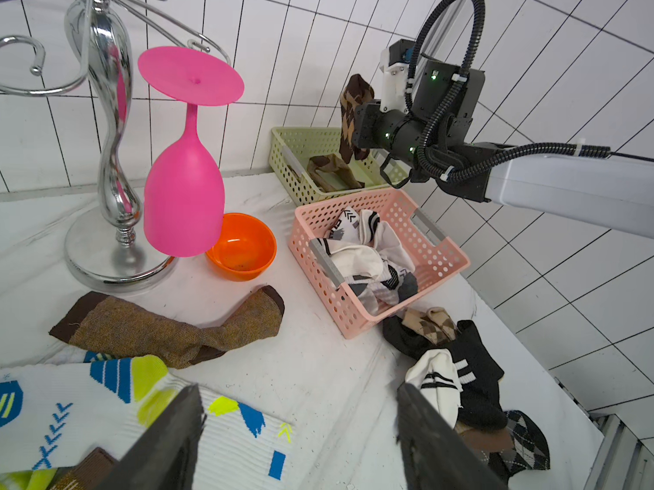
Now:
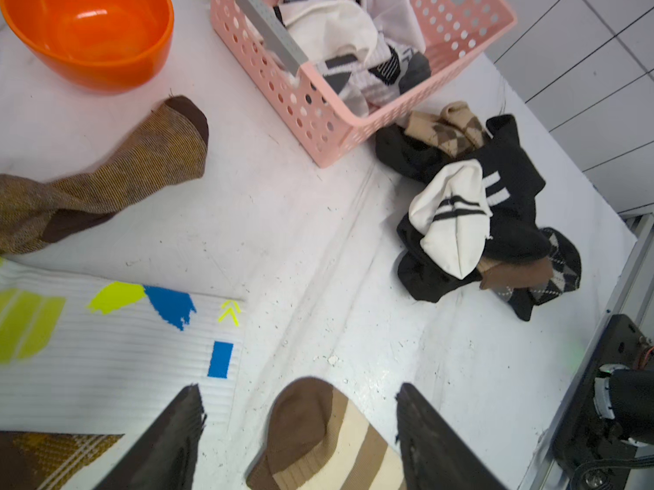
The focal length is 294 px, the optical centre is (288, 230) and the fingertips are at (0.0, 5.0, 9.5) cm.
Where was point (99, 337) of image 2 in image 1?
[211, 430]
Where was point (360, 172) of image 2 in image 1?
[372, 345]
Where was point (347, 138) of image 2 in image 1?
[365, 325]
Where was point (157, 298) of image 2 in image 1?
[245, 411]
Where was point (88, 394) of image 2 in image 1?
[203, 467]
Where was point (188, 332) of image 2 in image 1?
[259, 440]
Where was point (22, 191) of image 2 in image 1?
[193, 333]
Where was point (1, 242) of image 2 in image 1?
[174, 360]
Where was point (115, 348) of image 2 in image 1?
[219, 440]
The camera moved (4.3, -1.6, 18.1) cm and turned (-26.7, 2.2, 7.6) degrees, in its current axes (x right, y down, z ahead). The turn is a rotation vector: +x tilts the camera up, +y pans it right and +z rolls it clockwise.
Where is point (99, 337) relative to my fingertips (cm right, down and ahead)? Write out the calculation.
Match in image 1: (211, 430)
Lens distortion: small
Corrected for the turn = (211, 430) rotated by (26.7, -2.2, -7.6) degrees = (228, 277)
Shift in x = 228 - 99 = 129 px
Pixels from centre = 228 - 288 = -60 px
Depth = (focal length * move right - pixels from centre * move ahead) / shift = (294 * 4.3 - (-60) * 18.1) / 129 = (1264.2 - (-1086)) / 129 = 2350.2 / 129 = 18.2 cm
Right of the camera: about -11.8 cm
Down from the camera: about 6.2 cm
Offset = (right, down, depth) - fingertips = (-11.8, 6.2, 18.2) - (0.0, 5.0, 9.5) = (-11.8, 1.2, 8.7) cm
Would closing now pinch that exact spot? no
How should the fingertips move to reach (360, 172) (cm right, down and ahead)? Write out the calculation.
Match in image 1: (372, 345)
Lens distortion: small, but non-square pixels can throw off triangulation
Estimated depth: about 31.0 cm
Right of the camera: about 7.6 cm
Down from the camera: about -5.7 cm
Offset = (right, down, depth) - fingertips = (7.6, -5.7, 31.0) - (0.0, 5.0, 9.5) = (7.6, -10.7, 21.5) cm
Would closing now pinch that exact spot? no
